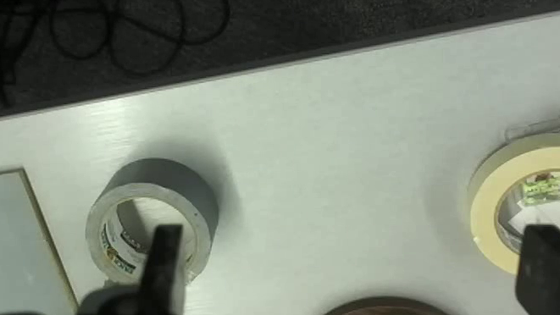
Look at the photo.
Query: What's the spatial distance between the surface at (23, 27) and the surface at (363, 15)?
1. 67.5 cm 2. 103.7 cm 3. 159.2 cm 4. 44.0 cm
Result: 1
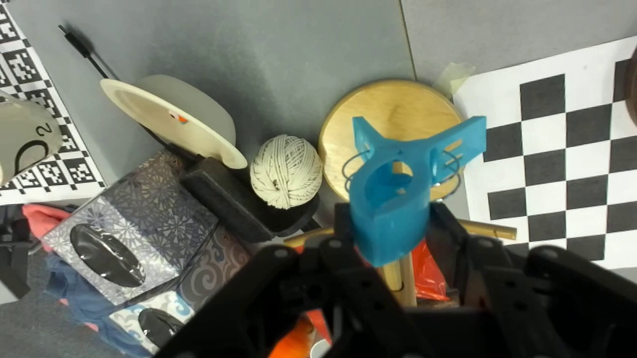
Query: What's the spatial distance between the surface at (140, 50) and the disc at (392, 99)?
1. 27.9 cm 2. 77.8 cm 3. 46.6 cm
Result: 1
